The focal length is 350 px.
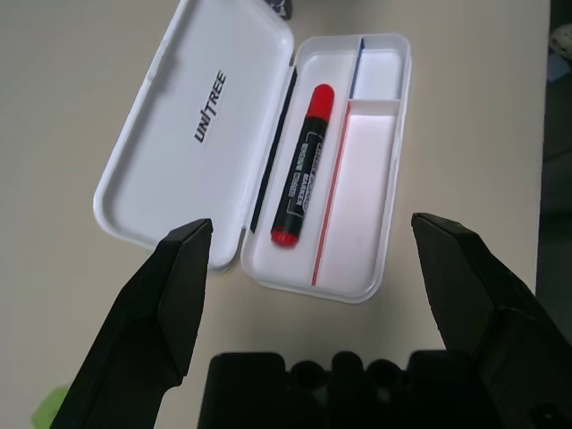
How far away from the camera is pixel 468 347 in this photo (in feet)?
0.273

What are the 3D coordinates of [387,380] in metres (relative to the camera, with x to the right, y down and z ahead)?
(0.018, 0.029, 0.062)

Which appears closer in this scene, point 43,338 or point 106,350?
point 106,350

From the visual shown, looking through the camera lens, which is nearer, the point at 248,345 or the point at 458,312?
the point at 458,312

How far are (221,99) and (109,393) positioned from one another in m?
0.199

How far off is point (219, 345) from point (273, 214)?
0.089m

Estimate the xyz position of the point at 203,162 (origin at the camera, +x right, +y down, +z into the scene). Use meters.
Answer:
(-0.052, -0.034, 0.218)

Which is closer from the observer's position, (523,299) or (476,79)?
(523,299)

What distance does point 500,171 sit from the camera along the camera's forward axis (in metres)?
0.214

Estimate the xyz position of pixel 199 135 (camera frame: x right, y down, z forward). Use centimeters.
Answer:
(-5.4, -5.0, 21.7)

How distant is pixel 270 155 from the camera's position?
0.250m

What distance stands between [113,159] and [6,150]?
9.42 inches

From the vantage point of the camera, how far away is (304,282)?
0.215 metres

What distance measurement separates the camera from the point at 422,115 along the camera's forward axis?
0.788ft

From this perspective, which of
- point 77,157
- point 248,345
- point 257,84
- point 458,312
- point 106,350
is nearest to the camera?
point 106,350

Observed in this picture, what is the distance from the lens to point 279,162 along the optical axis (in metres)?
0.249

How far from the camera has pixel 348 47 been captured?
0.273 meters

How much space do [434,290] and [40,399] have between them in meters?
0.262

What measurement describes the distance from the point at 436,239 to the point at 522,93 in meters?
0.190

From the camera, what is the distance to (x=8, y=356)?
0.815 ft

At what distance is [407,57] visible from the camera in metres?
0.251

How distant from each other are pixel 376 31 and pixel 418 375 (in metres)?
0.282

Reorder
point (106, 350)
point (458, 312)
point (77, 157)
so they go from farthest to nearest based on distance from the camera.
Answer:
1. point (77, 157)
2. point (458, 312)
3. point (106, 350)
